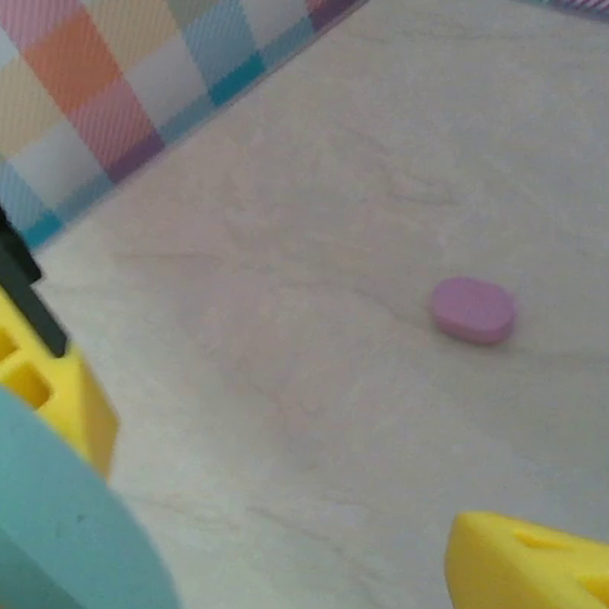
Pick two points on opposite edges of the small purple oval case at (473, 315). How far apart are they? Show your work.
Real span ≈ 4.8 cm
Edge pixels: (473, 278), (473, 342)
Apparent span = 342 − 278 = 64 px
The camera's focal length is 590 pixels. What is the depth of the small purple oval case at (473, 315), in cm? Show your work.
Distance from the camera = focal length × real span / apparent span = 590 × 4.8 / 64 = 44.2 cm
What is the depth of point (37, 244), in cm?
77.9
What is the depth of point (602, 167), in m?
0.466
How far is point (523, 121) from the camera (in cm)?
52.2
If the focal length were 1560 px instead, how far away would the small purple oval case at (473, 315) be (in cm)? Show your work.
Distance from the camera = focal length × real span / apparent span = 1560 × 4.8 / 64 = 117.0 cm
